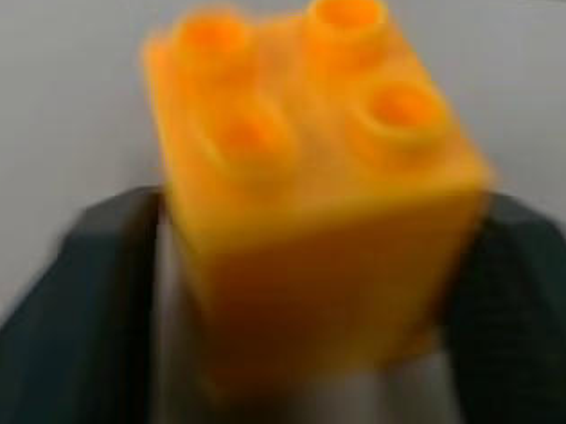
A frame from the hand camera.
point (358, 60) z-depth (centimeters) ... 8
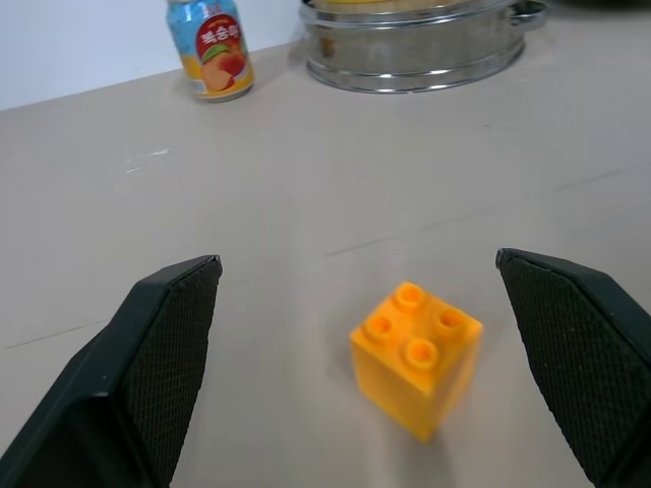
point (127, 304) z-depth (centimeters) ... 7
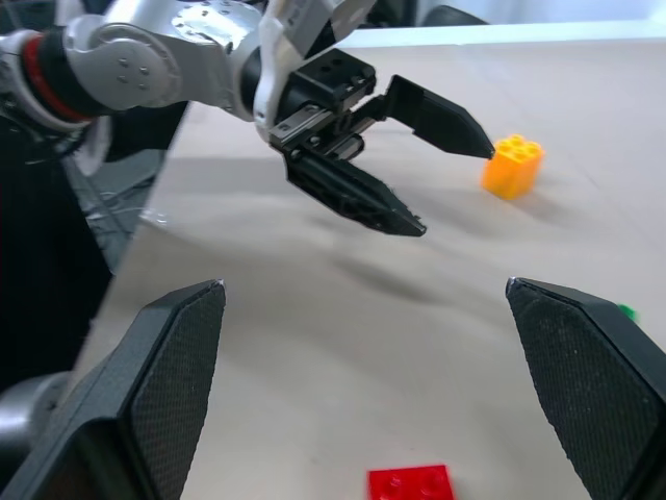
point (175, 24) z-depth (centimeters) ... 22
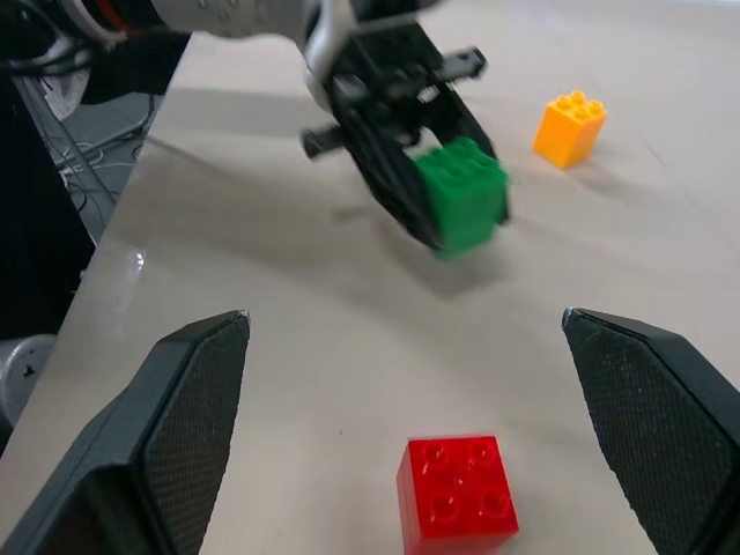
point (434, 520) z-depth (centimeters) ... 14
